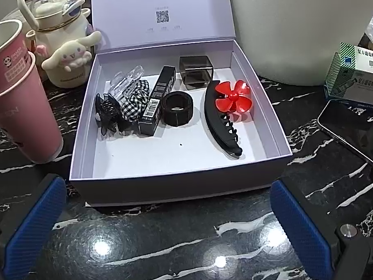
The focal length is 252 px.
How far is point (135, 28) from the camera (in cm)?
37.5
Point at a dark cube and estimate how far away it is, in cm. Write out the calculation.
Position in the image: (196, 71)
Opposite edges: (180, 73), (213, 71)
Size in the image = √((213 − 180)² + (73 − 71)²) = 33 px
True size ≈ 5.0 cm
Depth = focal length × true size ÷ size in the image = 252 × 5.0 ÷ 33 = 38.2 cm
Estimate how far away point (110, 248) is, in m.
0.225
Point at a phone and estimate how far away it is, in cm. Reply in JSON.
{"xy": [360, 130], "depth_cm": 28.9}
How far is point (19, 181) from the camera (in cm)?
28.6
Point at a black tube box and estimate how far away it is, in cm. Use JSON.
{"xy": [157, 101], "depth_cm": 33.2}
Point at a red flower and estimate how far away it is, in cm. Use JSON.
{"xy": [233, 98], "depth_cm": 32.4}
